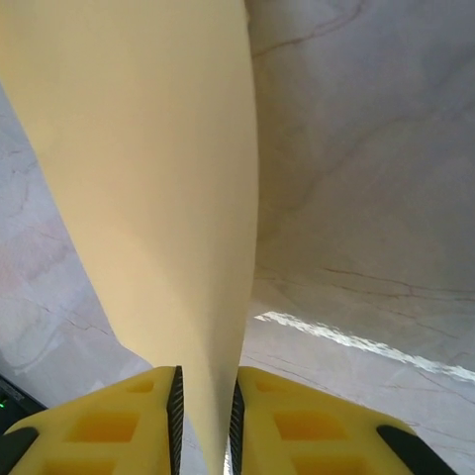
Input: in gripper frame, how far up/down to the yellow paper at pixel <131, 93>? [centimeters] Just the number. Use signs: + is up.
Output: 6.2
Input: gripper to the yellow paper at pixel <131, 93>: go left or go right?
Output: left
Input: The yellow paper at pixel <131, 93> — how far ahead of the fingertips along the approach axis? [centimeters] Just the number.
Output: 3.5
